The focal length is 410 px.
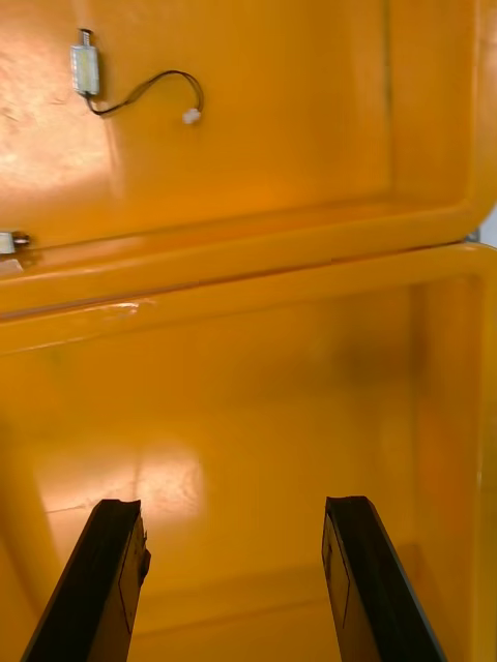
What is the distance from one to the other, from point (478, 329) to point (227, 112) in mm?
168

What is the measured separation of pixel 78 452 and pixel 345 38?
0.291 meters

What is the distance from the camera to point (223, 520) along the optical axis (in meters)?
0.295

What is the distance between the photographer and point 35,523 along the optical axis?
284 millimetres

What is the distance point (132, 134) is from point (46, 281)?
0.096 metres

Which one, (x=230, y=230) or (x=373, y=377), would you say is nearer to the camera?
(x=230, y=230)

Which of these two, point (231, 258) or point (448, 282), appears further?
point (448, 282)

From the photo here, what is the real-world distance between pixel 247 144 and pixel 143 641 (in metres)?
0.372

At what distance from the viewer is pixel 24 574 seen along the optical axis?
297 millimetres

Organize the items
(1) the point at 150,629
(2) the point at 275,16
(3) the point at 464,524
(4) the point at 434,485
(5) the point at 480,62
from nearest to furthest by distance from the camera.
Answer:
1. (5) the point at 480,62
2. (2) the point at 275,16
3. (3) the point at 464,524
4. (4) the point at 434,485
5. (1) the point at 150,629

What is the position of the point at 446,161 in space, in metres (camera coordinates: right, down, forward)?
(0.093, -0.071, 0.181)

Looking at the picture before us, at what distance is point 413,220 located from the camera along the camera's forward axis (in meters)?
0.174

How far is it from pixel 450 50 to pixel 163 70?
0.134 meters

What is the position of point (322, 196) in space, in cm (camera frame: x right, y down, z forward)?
(4.8, -7.1, 23.1)

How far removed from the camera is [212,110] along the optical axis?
21.4 cm

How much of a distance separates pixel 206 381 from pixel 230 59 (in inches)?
7.14

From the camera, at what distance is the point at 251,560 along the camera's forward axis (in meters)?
0.307

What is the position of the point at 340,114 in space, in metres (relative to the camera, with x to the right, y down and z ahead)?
(0.055, -0.112, 0.219)

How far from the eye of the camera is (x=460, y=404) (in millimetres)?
222

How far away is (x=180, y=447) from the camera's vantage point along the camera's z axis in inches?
10.76

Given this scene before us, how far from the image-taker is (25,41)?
7.79 inches

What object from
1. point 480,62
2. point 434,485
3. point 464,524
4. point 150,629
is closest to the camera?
point 480,62

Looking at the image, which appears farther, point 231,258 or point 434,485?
point 434,485
